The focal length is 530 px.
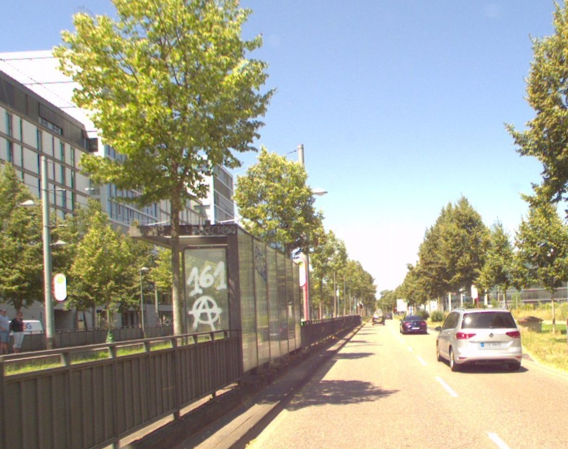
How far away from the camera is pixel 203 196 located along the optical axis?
967cm

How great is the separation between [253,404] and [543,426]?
435 centimetres

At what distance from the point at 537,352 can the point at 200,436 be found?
47.7 ft

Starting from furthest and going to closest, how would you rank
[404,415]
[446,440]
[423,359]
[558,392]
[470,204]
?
[470,204]
[423,359]
[558,392]
[404,415]
[446,440]

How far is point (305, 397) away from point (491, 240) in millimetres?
30291

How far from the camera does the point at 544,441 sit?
555cm

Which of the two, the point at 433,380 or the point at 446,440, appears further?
the point at 433,380

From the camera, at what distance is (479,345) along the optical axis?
1178cm

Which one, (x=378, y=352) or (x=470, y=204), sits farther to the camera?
(x=470, y=204)

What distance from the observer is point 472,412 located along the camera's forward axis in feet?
24.5

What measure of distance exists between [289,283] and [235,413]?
24.6ft

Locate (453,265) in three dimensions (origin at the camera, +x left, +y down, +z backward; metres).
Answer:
(-15.57, 3.53, -46.55)

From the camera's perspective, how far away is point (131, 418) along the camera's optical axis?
5.06 metres

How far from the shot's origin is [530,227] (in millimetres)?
26692

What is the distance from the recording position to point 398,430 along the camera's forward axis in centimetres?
654

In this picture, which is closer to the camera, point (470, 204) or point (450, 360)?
point (450, 360)

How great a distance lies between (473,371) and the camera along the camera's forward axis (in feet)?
41.7

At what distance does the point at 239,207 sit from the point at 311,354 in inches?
216

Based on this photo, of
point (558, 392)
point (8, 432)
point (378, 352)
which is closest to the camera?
point (8, 432)

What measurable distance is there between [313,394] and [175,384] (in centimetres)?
436

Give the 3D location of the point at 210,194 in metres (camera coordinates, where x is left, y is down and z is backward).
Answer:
(1.17, -0.46, -9.41)

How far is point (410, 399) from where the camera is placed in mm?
9053

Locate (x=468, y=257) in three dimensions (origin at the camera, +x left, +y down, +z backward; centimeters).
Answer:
(-1647, 280, -4521)
